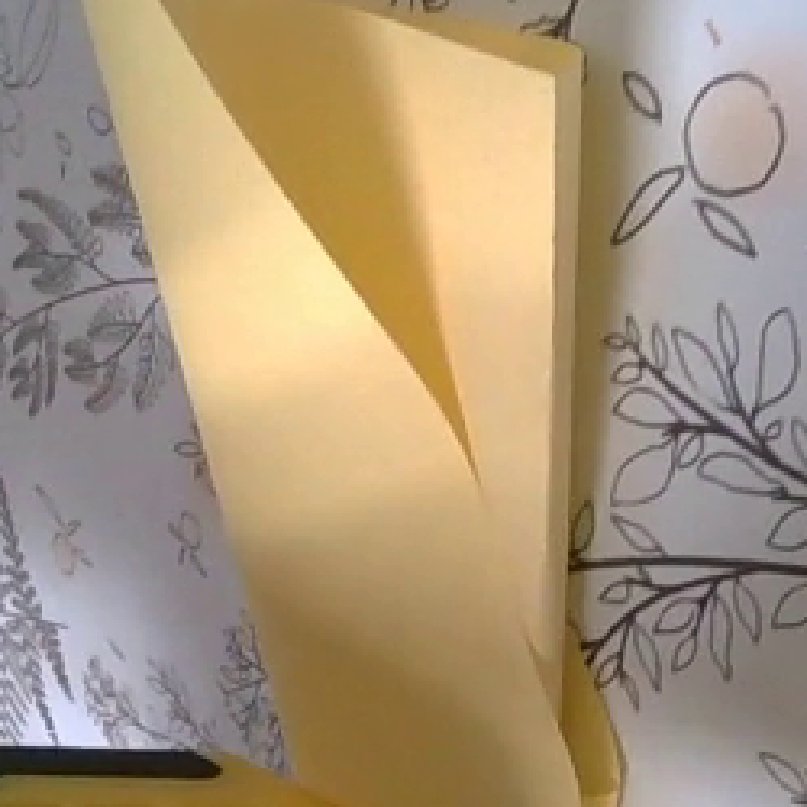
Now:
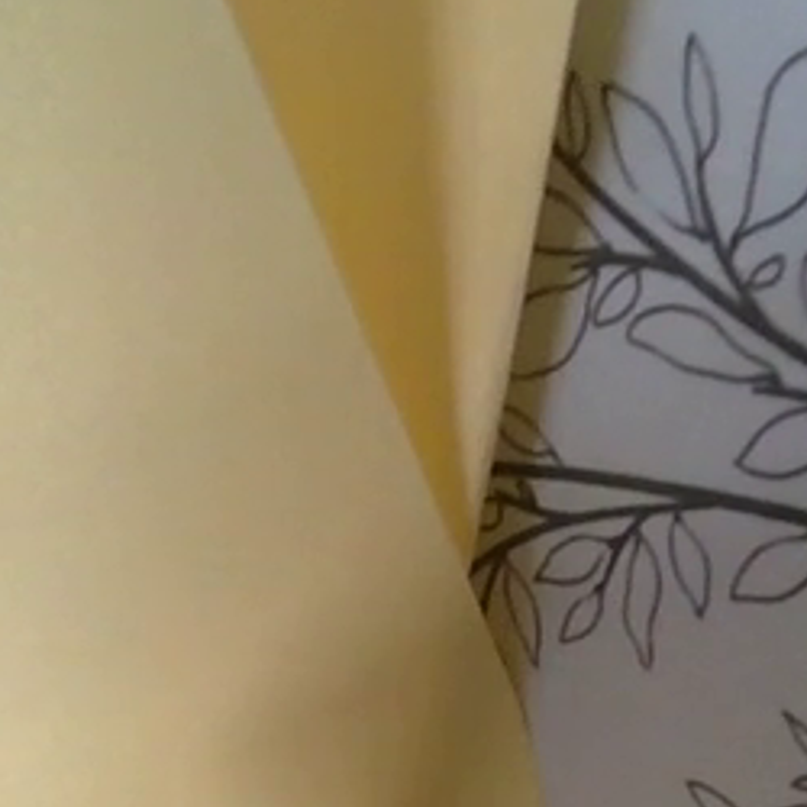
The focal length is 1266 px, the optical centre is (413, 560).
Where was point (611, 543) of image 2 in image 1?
[699, 602]
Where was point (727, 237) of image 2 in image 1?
[750, 411]
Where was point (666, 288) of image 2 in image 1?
[718, 443]
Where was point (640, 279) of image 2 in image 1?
[703, 438]
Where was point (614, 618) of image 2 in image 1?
[705, 651]
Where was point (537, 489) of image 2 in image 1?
[650, 572]
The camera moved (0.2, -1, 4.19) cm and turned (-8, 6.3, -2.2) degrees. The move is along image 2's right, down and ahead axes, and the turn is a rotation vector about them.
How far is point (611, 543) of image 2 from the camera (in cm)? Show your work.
In image 1: (699, 602)
Lens distortion: small
With the camera's turn undone = (699, 602) rotated by (8, -6.3, 2.2) degrees = (558, 434)
Parallax in y = 434 - 543 = -109 px
Pixels from centre = 434 - 560 = -126 px
Depth = (focal length · move down - pixels from centre · move ahead) / parallax = (1266 · (-1) - (-126) · 4.19) / (-109) = (-1266 - (-527.94)) / (-109) = -738.06 / (-109) = 6.8 cm
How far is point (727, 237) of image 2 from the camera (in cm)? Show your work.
In image 1: (750, 411)
Lens distortion: small
With the camera's turn undone = (750, 411) rotated by (8, -6.3, 2.2) degrees = (620, 244)
Parallax in x = 620 - 727 = -107 px
Pixels from centre = 620 - 413 = 207 px
Depth = (focal length · move right - pixels from centre · move ahead) / parallax = (1266 · 0.2 - 207 · 4.19) / (-107) = (253.2 - 867.33) / (-107) = -614.13 / (-107) = 5.7 cm
